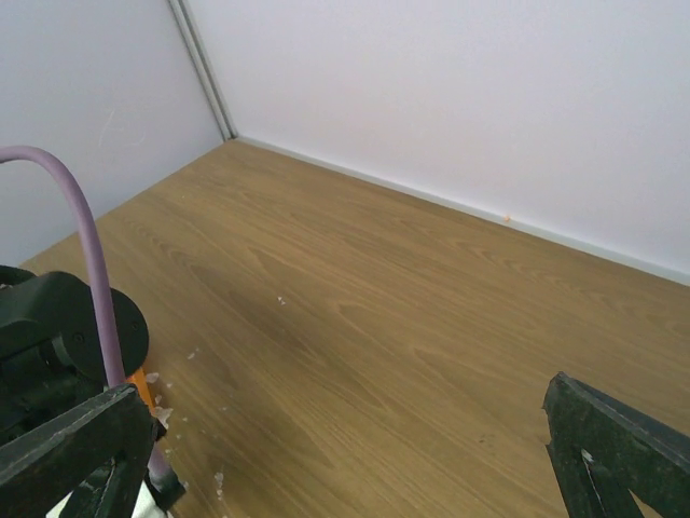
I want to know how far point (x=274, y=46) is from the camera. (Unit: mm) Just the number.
693
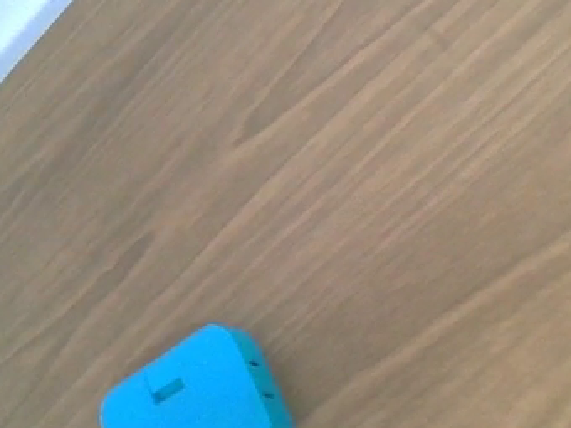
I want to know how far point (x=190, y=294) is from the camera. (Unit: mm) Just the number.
260
